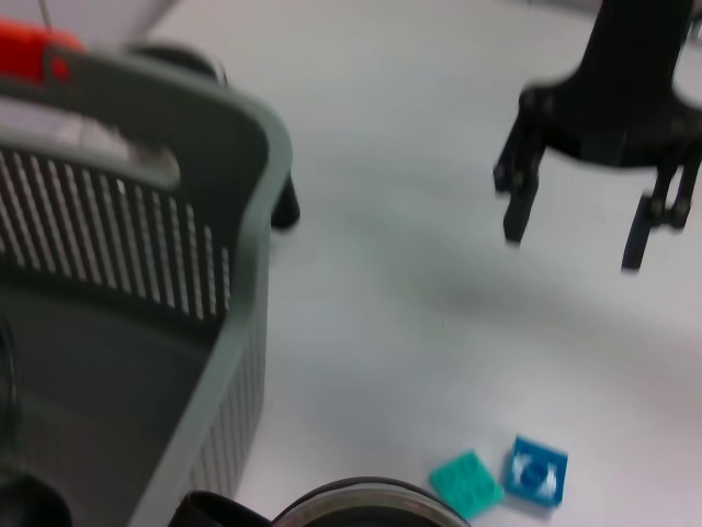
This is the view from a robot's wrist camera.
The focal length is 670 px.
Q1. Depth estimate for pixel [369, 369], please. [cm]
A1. 44.1 cm.

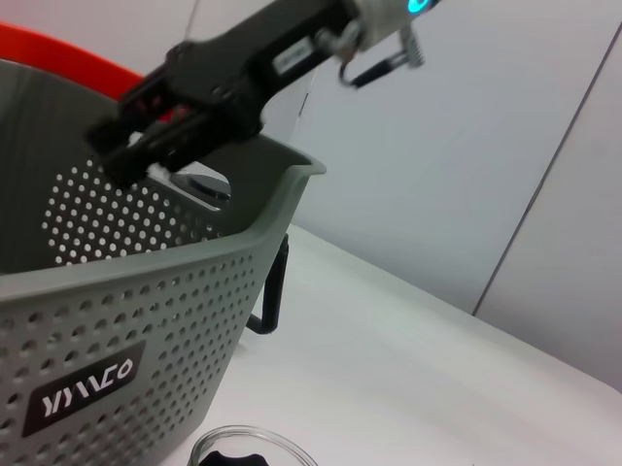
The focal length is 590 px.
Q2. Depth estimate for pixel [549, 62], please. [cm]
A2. 86.1 cm.

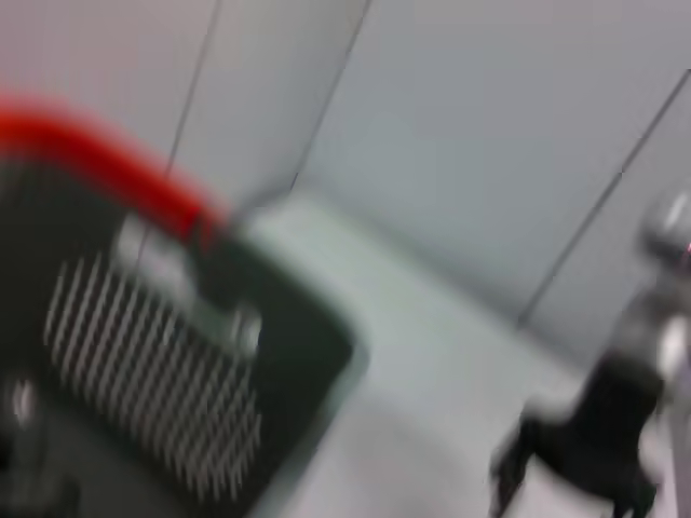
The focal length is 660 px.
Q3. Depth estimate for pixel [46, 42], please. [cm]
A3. 41.6 cm.

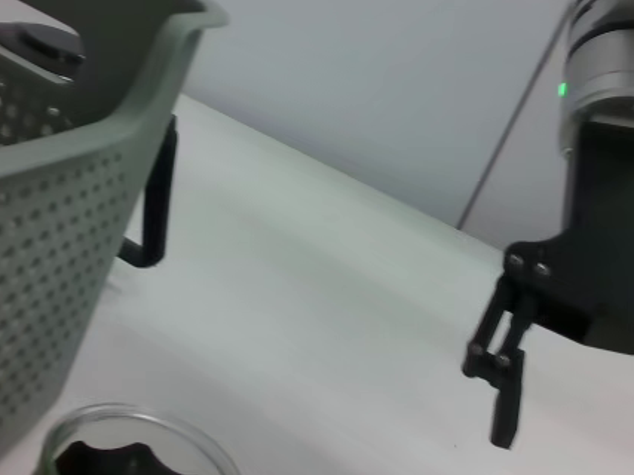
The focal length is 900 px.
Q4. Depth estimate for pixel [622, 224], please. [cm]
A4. 37.6 cm.

